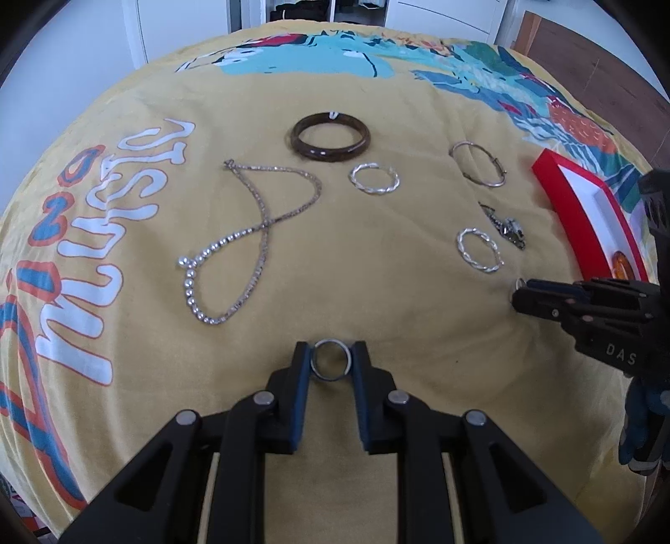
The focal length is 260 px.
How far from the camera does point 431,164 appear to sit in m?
0.21

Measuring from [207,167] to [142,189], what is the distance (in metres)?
0.06

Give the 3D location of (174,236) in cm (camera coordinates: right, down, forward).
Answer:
(-10.5, -2.4, 14.5)

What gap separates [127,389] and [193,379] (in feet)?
0.15

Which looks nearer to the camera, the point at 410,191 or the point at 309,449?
the point at 309,449

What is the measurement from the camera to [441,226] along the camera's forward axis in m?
0.17

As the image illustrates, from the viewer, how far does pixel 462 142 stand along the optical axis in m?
0.25

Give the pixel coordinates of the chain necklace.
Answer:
(243, 243)

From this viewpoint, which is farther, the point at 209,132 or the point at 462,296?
the point at 209,132

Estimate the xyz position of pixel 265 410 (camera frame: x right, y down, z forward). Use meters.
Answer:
(-0.022, 0.043, 0.070)

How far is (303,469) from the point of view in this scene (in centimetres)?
8.9

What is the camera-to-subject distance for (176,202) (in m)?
0.16

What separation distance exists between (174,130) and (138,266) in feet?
0.61

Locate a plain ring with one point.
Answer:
(333, 359)

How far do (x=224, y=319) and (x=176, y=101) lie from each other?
350mm

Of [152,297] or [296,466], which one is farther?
[152,297]

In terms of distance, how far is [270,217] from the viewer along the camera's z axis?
16.0 cm

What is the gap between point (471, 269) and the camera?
158mm

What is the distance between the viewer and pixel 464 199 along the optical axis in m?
0.20
